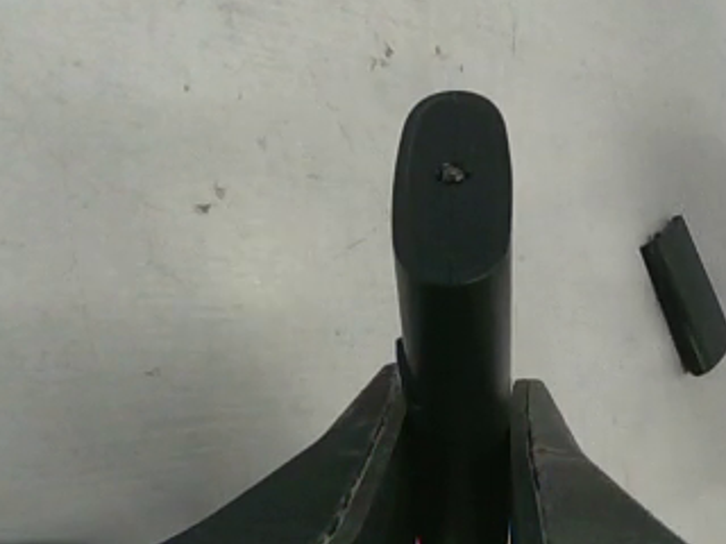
- the remote at 452,250 distance from lens (millimetres): 97
- depth at the spot at 516,35 (millimetres): 318
- the spot at 409,268 z-depth (millimetres): 95
- the spot at 182,388 depth (from camera) (millimetres): 205
- further back: the spot at 53,252 or the spot at 305,431: spot at 305,431
